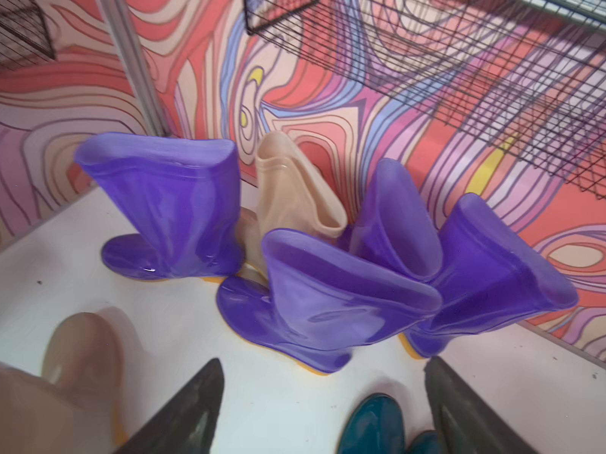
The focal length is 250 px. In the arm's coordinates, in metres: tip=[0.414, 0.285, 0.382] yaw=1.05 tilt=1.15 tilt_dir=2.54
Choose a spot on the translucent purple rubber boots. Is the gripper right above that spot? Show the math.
Translucent purple rubber boots: at (329, 297)
Going straight down, the gripper lands at: (282, 427)
Gap right in the picture ≈ 0.022 m
Gap up in the picture ≈ 0.082 m
Picture right, in the arm's axes = (cos(yaw), sin(yaw)) = (cos(1.05), sin(1.05)) = (0.498, 0.867)
Picture up, in the arm's axes = (-sin(yaw), cos(yaw)) = (-0.867, 0.498)
Move = gap right × picture right + gap up × picture up = 0.022 × (0.498, 0.867) + 0.082 × (-0.867, 0.498) = (-0.060, 0.060) m
Goal = tip + move = (0.414, 0.285) + (-0.060, 0.060) = (0.354, 0.345) m
Length of the move = √((-0.060)² + 0.060²) = 0.085 m
Lined up (within 0.02 m)? 0.085 ≥ 0.02, so no
